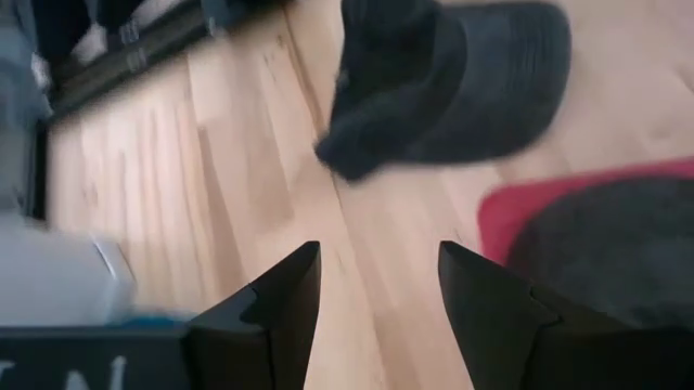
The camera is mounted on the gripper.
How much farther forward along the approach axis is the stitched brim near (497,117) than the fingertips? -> Around 18.9 cm
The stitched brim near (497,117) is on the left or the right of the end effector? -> Right
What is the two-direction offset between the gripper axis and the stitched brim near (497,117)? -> Right: 10.7 cm, up: 2.1 cm
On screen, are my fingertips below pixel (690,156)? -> Yes
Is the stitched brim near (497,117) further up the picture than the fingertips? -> Yes
